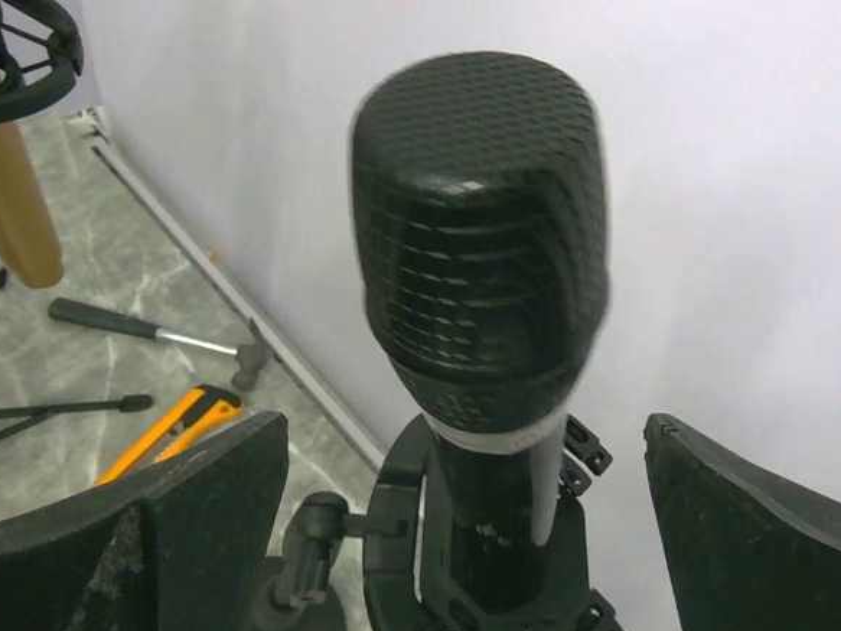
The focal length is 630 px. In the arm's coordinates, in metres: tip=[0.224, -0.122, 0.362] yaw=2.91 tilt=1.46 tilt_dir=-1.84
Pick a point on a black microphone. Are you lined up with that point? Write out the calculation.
Black microphone: pixel (479, 260)
Spot straight below the gripper: (461, 422)
Gap right in the image: about -0.017 m (measured parallel to the ground, though from here the point appears right of the landing spot)
Gap up in the image: about -0.009 m (measured parallel to the ground, though from here the point appears above the landing spot)
Image right, in the arm's axes = (cos(yaw), sin(yaw)) = (cos(2.91), sin(2.91)) = (-0.973, 0.230)
Image up, in the arm's axes = (-sin(yaw), cos(yaw)) = (-0.230, -0.973)
Move = gap right * image right + gap up * image up = -0.017 * (-0.973, 0.230) + (-0.009) * (-0.230, -0.973) = (0.019, 0.005) m
New position = tip + move = (0.224, -0.122) + (0.019, 0.005) = (0.243, -0.117) m
Length of the move = sqrt(0.019^2 + 0.005^2) = 0.01965 m
Lined up (within 0.02 m)? 0.01965 < 0.02, so yes
